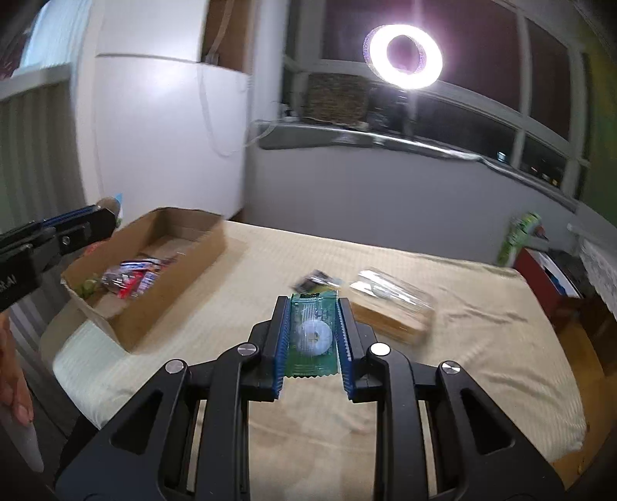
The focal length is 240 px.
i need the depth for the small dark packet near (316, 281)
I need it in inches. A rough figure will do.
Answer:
about 13 inches
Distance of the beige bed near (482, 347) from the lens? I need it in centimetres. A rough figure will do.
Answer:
about 23 centimetres
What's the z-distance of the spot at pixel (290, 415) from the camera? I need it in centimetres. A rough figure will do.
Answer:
about 17 centimetres
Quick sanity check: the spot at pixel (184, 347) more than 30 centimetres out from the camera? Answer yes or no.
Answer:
no
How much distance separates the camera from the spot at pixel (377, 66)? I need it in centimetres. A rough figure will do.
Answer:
about 64 centimetres
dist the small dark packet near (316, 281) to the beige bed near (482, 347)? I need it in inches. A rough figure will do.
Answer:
about 10 inches
